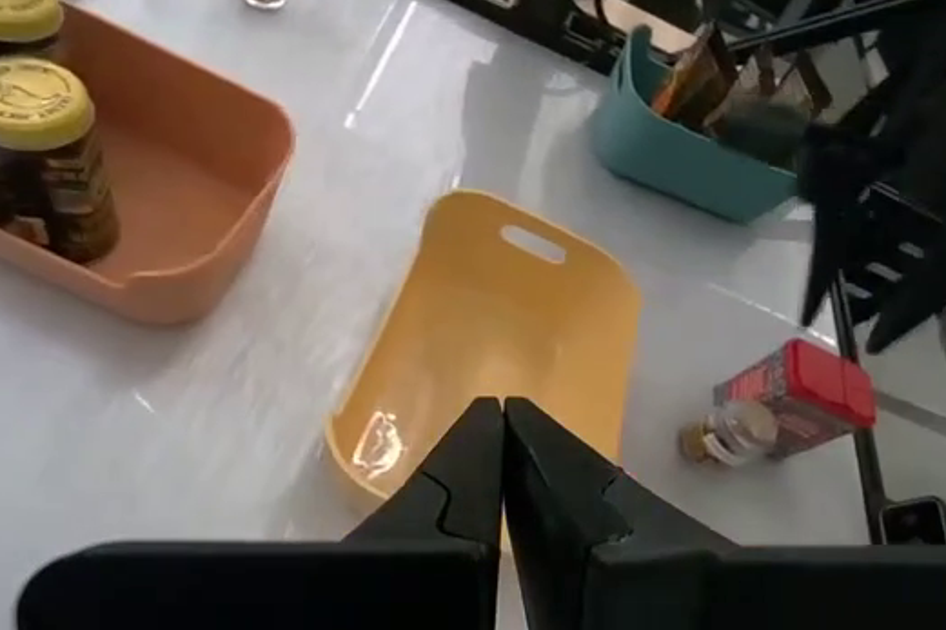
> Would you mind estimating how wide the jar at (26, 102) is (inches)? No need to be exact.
roughly 2 inches
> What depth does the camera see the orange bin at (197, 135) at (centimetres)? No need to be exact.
About 38 centimetres.
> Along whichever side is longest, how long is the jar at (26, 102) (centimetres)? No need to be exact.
11 centimetres or so.
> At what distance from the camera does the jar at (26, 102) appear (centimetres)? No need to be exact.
26 centimetres, roughly.
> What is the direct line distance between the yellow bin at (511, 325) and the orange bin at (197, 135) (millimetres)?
I get 247 millimetres.
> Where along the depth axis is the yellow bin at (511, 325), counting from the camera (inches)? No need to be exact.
It's about 17 inches away.
